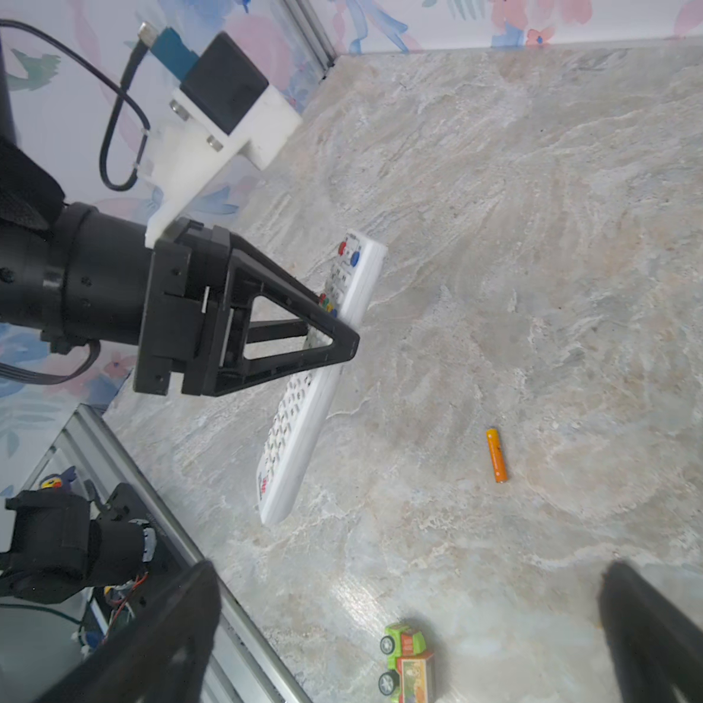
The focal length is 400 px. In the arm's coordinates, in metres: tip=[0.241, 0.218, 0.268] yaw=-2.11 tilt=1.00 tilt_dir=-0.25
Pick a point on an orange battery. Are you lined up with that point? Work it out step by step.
Orange battery: at (494, 433)
Going straight down, the gripper lands at: (541, 576)
Error right in the image ≈ -0.024 m
Error up in the image ≈ 0.104 m
Image right, in the arm's axes = (cos(yaw), sin(yaw)) = (cos(-2.11), sin(-2.11)) = (-0.513, -0.858)
Image up, in the arm's axes = (-sin(yaw), cos(yaw)) = (0.858, -0.513)
Move = error right × image right + error up × image up = -0.024 × (-0.513, -0.858) + 0.104 × (0.858, -0.513) = (0.102, -0.033) m
Goal = tip + move = (0.241, 0.218) + (0.102, -0.033) = (0.343, 0.185) m
Distance to move = √(0.102² + (-0.033)²) = 0.107 m
Lined up (within 0.02 m)? 0.107 ≥ 0.02, so no
